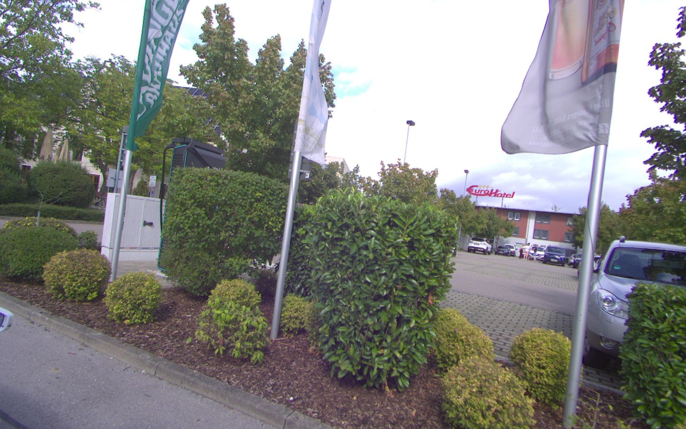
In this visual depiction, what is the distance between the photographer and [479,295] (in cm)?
925

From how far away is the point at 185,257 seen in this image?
441 cm

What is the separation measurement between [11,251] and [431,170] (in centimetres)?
2382

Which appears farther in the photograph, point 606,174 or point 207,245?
point 207,245

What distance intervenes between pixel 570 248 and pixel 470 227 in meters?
35.8

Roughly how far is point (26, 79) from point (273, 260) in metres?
23.7

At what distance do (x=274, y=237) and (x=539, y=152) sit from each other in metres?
3.39

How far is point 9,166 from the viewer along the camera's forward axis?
12.7m

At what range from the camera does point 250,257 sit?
4.74 m

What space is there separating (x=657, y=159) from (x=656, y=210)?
1108 centimetres

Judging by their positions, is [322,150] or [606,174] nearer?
[606,174]

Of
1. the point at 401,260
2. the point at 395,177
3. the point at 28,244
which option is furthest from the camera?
the point at 395,177

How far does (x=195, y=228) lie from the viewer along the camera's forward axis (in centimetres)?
470

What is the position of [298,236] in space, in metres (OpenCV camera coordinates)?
(-0.64, 0.16, 4.91)

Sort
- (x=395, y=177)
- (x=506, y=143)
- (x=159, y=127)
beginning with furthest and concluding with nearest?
(x=395, y=177) → (x=159, y=127) → (x=506, y=143)

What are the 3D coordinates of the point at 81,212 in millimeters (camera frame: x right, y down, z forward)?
(-10518, -439, 14122)

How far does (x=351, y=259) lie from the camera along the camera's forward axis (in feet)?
8.37

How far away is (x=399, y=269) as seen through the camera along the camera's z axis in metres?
2.54

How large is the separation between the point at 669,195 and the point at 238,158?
1662 cm

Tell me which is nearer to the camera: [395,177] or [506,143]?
[506,143]

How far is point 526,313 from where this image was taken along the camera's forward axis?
299 inches

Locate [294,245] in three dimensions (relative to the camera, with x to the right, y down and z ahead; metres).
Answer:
(-0.68, 0.28, 4.81)

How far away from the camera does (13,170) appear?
1288 cm
